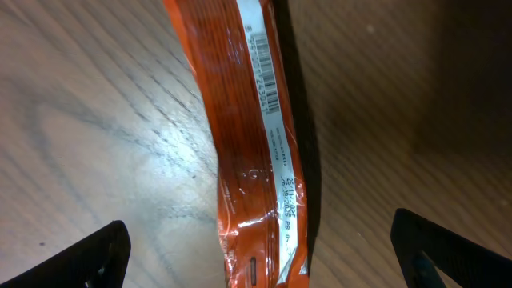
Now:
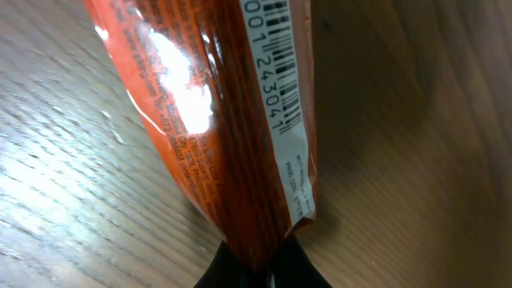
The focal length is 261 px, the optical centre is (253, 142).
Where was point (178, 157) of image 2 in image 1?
moved
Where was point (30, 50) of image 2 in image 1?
out of view
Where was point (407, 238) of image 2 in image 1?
out of view
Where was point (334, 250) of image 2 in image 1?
[449, 177]
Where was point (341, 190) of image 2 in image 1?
[466, 104]
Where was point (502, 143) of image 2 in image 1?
out of view
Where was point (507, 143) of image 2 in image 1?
out of view
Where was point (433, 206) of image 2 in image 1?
out of view
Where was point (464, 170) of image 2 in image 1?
out of view
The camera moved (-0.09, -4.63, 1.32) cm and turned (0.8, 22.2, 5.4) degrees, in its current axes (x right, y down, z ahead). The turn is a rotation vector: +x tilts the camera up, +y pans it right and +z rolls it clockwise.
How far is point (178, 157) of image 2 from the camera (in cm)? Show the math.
In image 1: it moved, so can't triangulate
Estimated depth ≈ 5.9 cm
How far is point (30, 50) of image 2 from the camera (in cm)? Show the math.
In image 1: out of view, so can't triangulate
Estimated depth ≈ 8.4 cm
